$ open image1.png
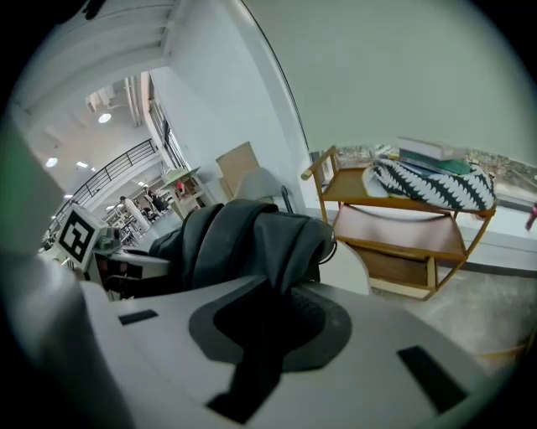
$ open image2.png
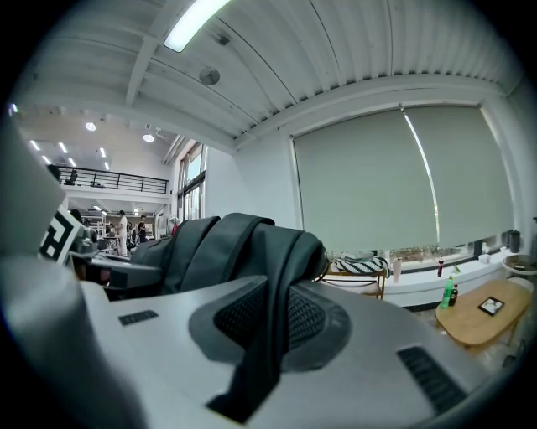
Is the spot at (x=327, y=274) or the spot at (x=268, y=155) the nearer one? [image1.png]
I'd say the spot at (x=327, y=274).
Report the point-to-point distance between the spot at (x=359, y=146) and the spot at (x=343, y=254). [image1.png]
About 67.3 centimeters.
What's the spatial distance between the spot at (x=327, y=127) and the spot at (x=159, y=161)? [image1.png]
approx 765.4 centimeters
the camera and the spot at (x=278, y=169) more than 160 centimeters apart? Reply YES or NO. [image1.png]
NO
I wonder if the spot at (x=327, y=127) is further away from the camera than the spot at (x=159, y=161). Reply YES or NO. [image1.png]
NO
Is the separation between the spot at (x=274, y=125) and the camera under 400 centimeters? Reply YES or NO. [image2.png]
YES
